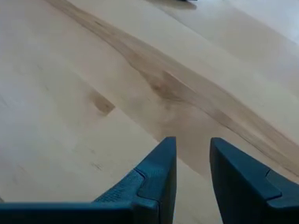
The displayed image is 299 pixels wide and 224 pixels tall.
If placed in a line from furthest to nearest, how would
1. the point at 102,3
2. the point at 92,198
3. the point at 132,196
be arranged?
1. the point at 102,3
2. the point at 92,198
3. the point at 132,196

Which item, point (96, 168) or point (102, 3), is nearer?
point (96, 168)

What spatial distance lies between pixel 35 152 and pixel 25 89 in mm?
49

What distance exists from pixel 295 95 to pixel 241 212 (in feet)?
0.43

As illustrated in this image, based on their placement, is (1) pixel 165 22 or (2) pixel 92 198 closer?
(2) pixel 92 198

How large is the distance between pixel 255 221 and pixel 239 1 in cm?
20.3

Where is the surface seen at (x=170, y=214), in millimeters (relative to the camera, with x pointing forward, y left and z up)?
(80, -7, -32)

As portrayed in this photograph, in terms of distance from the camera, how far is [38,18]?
8.75 inches

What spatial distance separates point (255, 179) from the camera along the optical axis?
0.222 ft

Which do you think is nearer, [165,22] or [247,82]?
[247,82]

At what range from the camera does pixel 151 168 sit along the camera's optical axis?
7.6 centimetres

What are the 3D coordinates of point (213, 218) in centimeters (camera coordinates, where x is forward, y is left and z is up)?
(14.4, -3.7, -6.0)

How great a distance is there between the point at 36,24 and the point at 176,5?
0.12 m

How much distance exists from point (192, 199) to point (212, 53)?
0.356 feet

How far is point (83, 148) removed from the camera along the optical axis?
0.17 meters

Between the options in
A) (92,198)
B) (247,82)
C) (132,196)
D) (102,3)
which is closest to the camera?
(132,196)

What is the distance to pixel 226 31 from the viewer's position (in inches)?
7.95

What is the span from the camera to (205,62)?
19.1 centimetres

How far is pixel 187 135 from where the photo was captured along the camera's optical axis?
0.548ft

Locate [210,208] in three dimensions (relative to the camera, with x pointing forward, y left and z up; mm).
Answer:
(147, -35, -56)

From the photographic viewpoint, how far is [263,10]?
0.21m

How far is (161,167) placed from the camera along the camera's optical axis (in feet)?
0.25

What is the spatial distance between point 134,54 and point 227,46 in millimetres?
72
